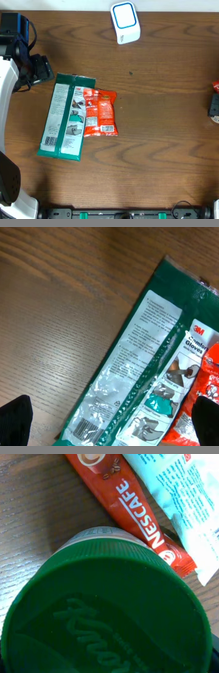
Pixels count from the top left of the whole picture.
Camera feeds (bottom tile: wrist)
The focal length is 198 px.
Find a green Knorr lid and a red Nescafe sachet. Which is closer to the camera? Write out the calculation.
Green Knorr lid: at (106, 613), depth: about 6.4 cm
Red Nescafe sachet: at (133, 508), depth: about 12.5 cm
Compare the depths: 6.4 < 12.5
Closer: green Knorr lid
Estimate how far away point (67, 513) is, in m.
0.133
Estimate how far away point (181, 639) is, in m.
0.065
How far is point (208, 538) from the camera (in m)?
0.135
